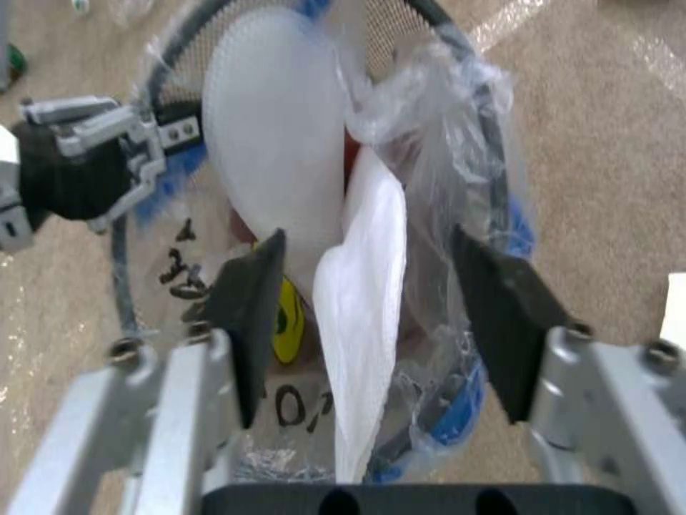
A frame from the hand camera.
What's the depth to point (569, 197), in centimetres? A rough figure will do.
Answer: Maybe 51 cm.
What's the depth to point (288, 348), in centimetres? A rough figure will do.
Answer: Maybe 32 cm.
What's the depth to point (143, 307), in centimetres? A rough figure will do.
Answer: Maybe 22 cm.
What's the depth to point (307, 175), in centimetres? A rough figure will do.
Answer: Maybe 27 cm.
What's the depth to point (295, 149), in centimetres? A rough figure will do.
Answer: Maybe 26 cm.
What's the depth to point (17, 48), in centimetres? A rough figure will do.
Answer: Maybe 83 cm.
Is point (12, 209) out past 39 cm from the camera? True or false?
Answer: false
